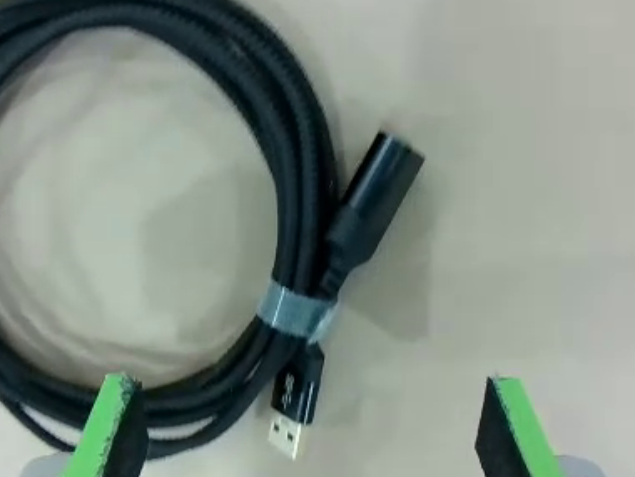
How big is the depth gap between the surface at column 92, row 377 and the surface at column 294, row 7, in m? Approximately 0.033 metres
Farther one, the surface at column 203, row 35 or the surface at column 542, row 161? The surface at column 542, row 161
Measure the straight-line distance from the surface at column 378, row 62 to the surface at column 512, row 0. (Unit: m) Approximately 0.039 metres
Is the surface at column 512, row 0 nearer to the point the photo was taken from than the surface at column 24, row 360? Yes
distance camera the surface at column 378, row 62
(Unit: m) Approximately 0.148 metres
